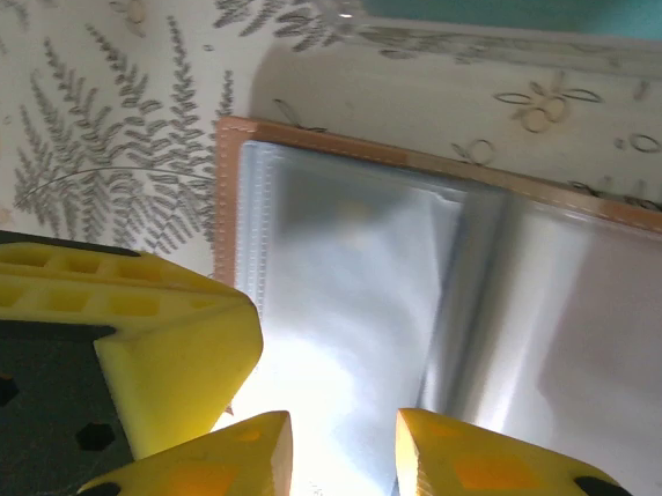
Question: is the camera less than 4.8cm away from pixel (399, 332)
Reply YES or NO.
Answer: NO

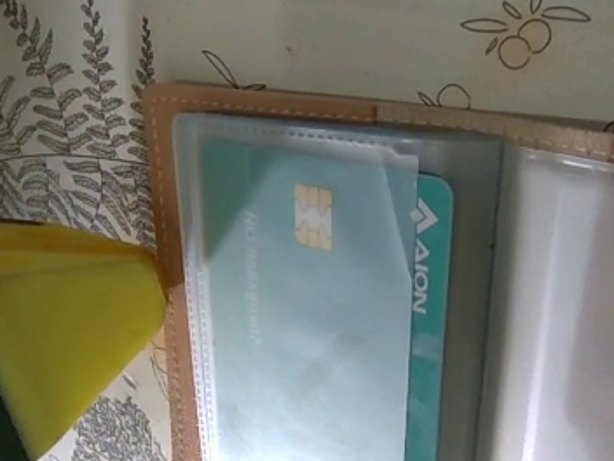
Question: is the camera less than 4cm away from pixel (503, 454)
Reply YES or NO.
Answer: NO

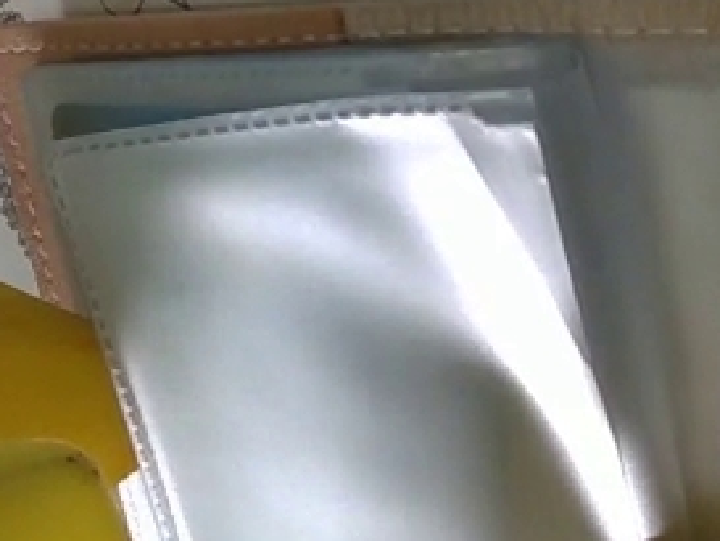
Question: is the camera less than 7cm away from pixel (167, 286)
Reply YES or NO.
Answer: NO

